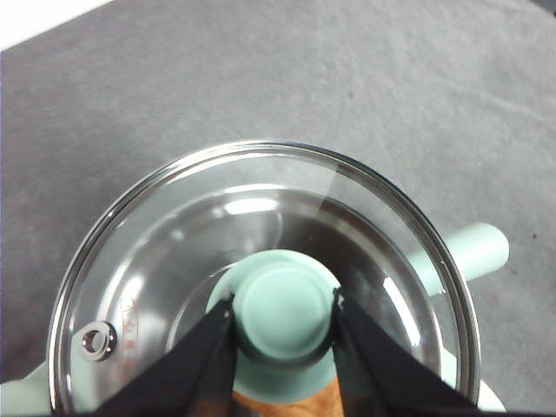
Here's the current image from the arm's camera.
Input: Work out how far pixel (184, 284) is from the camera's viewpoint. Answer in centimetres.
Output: The distance from the camera to pixel (184, 284) is 16.8 cm.
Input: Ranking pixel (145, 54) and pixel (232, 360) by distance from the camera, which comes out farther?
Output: When pixel (145, 54) and pixel (232, 360) are compared by camera distance, the farther is pixel (145, 54).
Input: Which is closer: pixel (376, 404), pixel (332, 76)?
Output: Of pixel (376, 404) and pixel (332, 76), the one in front from the camera's view is pixel (376, 404).
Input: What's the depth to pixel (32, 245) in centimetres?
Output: Pixel (32, 245) is at a depth of 32.3 cm.
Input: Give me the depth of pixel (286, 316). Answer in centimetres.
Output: Pixel (286, 316) sits 10.4 cm from the camera.
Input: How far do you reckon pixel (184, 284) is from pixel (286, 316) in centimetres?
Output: Straight-line distance, pixel (184, 284) to pixel (286, 316): 7.7 cm.
